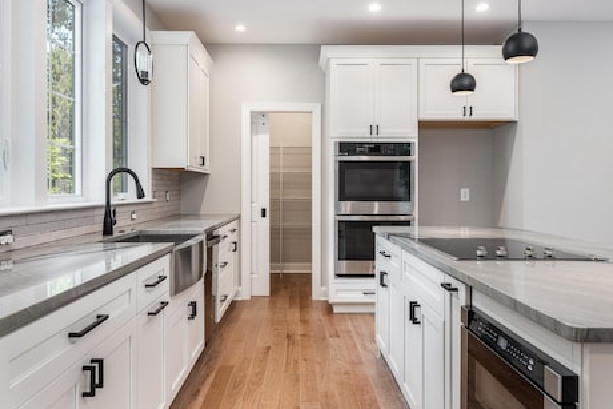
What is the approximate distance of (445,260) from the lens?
5.63 feet

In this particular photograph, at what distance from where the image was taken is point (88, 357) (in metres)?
1.33

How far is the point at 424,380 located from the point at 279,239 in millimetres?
4216

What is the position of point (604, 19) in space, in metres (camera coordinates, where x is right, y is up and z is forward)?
(2.77, 1.73, 4.07)

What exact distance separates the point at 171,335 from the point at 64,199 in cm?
107

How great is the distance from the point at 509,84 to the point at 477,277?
3.36 metres

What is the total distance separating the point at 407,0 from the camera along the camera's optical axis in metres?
3.66

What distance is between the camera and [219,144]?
184 inches

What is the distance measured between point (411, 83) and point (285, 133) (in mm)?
2303

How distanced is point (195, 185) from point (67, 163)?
203 cm

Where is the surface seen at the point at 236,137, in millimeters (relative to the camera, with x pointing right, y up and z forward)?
(-756, 721, 4651)

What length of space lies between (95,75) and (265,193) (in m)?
2.38

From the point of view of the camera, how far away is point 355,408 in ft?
7.93

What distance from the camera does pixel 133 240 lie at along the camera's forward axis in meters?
2.79

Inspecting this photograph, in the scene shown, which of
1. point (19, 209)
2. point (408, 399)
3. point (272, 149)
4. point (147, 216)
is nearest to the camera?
point (19, 209)

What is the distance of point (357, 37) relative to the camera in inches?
176

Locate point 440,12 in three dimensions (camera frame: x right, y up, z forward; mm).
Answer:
(1213, 1745, 3920)

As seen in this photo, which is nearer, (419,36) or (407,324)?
(407,324)

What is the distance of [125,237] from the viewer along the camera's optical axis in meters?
2.60

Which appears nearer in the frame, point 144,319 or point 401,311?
point 144,319

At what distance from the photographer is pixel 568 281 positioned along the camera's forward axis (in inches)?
52.6

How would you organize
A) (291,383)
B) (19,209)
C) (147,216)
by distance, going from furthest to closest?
(147,216), (291,383), (19,209)

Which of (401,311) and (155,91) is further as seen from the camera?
(155,91)
